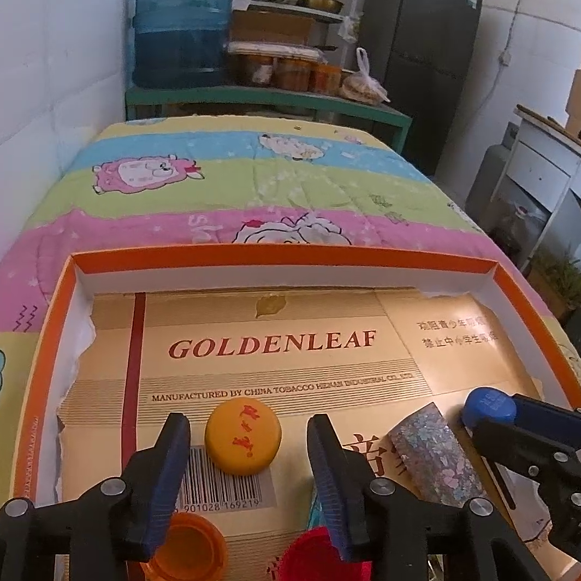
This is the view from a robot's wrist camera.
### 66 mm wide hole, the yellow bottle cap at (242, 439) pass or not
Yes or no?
yes

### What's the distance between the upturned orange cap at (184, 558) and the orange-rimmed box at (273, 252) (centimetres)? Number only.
15.5

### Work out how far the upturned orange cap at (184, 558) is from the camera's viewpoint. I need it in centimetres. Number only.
9.6

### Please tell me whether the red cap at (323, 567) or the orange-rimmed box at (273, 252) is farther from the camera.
orange-rimmed box

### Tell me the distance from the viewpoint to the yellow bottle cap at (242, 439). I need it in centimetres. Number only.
12.1

